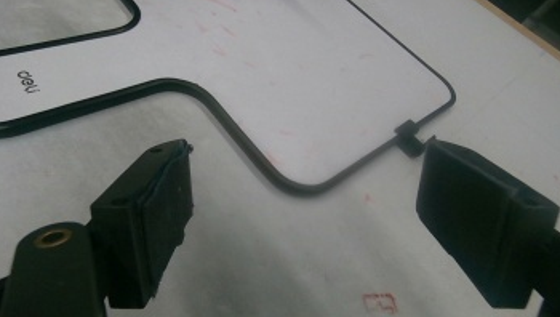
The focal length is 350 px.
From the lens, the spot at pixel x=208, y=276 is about 11.8 cm away.
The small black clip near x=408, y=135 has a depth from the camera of 18.8 cm.
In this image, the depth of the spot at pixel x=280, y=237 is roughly 13.5 cm.
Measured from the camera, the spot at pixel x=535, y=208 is 6.8 cm away.
